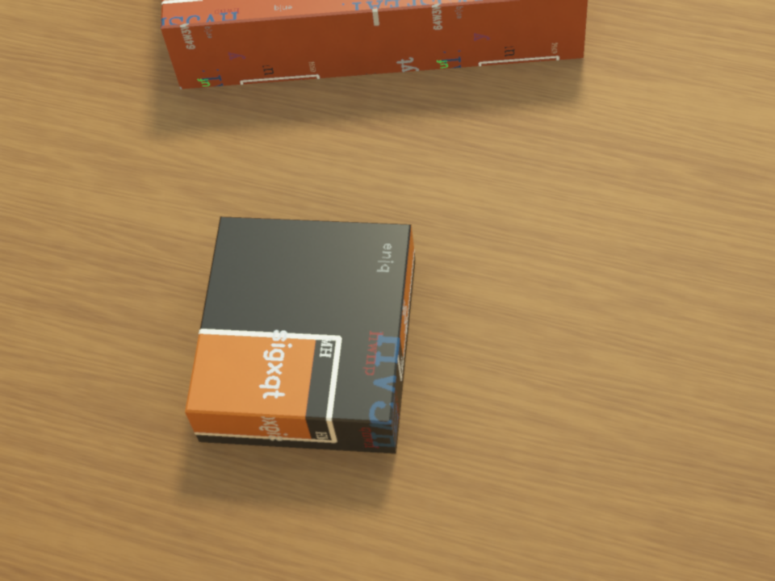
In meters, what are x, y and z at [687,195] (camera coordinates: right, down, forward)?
(0.117, -0.037, 0.552)

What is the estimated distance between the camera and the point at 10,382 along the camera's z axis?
53.4 centimetres

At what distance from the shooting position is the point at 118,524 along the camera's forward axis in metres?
0.503

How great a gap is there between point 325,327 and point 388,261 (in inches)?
1.35

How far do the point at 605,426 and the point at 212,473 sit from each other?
0.142m

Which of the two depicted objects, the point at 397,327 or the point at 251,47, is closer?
the point at 397,327

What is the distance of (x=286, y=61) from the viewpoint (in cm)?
58.3

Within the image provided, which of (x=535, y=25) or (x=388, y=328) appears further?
(x=535, y=25)

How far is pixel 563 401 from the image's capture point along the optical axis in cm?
51.3

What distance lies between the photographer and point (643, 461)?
0.500m

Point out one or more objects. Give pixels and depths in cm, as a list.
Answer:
- box (303, 335): 50.3 cm

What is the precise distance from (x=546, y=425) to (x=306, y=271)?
103mm

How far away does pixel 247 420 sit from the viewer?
1.618 ft

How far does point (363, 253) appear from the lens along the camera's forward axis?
518 mm

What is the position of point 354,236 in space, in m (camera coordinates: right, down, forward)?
(-0.012, -0.020, 0.522)

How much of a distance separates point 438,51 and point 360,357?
151 millimetres

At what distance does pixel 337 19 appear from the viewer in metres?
0.561

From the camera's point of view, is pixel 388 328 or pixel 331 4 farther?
pixel 331 4
